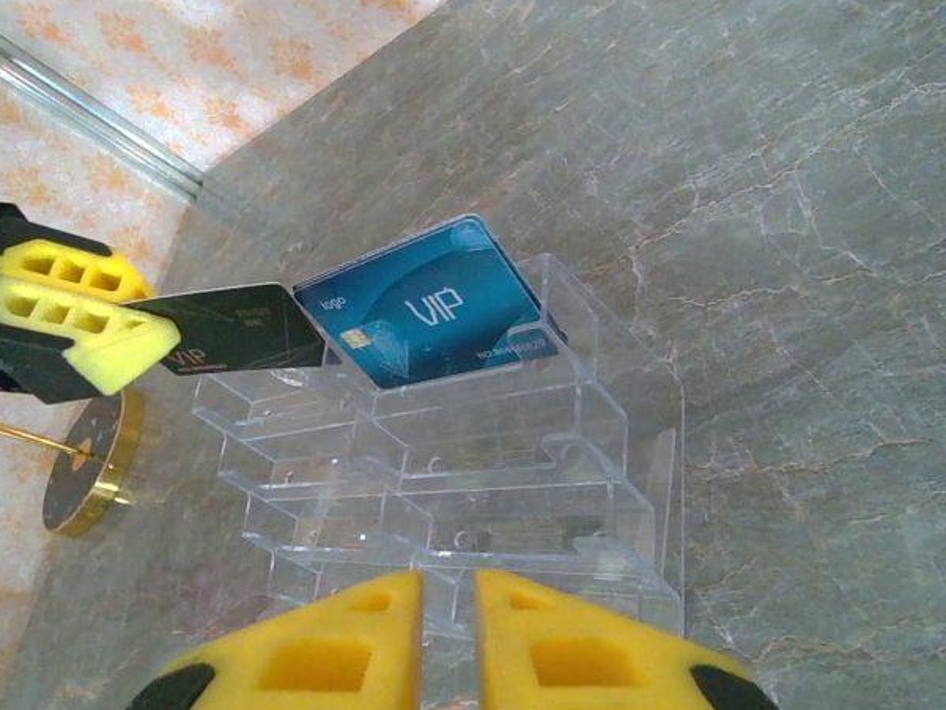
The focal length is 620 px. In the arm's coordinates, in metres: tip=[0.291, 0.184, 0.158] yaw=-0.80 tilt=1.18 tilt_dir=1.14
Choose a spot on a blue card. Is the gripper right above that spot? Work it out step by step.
Blue card: at (436, 306)
Spot straight below the gripper: (763, 682)
Error right in the picture ~ -0.043 m
Error up in the picture ~ 0.105 m
Picture right, in the arm's axes = (cos(yaw), sin(yaw)) = (cos(-0.80), sin(-0.80)) = (0.697, -0.717)
Picture up, in the arm's axes = (-sin(yaw), cos(yaw)) = (0.717, 0.697)
Move = error right * picture right + error up * picture up = -0.043 * (0.697, -0.717) + 0.105 * (0.717, 0.697) = (0.045, 0.104) m
New position = tip + move = (0.291, 0.184) + (0.045, 0.104) = (0.336, 0.288) m
Length of the move = sqrt(0.045**2 + 0.104**2) = 0.113 m
Lined up (within 0.02 m)? 0.113 >= 0.02, so no
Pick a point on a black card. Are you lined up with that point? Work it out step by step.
Black card: at (251, 326)
Spot straight below the gripper: (763, 682)
Error right in the picture ~ -0.120 m
Error up in the picture ~ 0.123 m
Picture right, in the arm's axes = (cos(yaw), sin(yaw)) = (cos(-0.80), sin(-0.80)) = (0.697, -0.717)
Picture up, in the arm's axes = (-sin(yaw), cos(yaw)) = (0.717, 0.697)
Move = error right * picture right + error up * picture up = -0.120 * (0.697, -0.717) + 0.123 * (0.717, 0.697) = (0.005, 0.172) m
New position = tip + move = (0.291, 0.184) + (0.005, 0.172) = (0.296, 0.356) m
Length of the move = sqrt(0.005**2 + 0.172**2) = 0.172 m
Lined up (within 0.02 m)? 0.172 >= 0.02, so no
